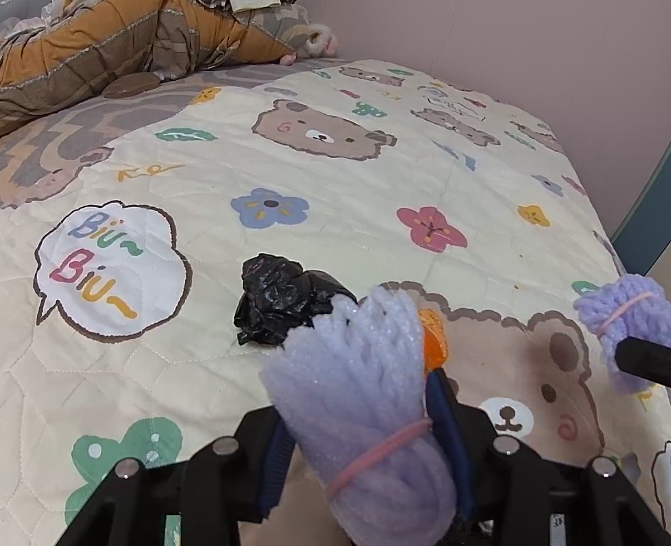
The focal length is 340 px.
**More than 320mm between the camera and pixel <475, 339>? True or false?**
false

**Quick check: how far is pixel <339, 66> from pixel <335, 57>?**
389mm

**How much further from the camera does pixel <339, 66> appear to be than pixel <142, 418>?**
953mm

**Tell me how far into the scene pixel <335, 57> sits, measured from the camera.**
1413mm

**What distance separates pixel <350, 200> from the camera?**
381mm

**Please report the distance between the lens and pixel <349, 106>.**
663mm

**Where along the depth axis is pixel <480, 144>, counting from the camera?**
696mm

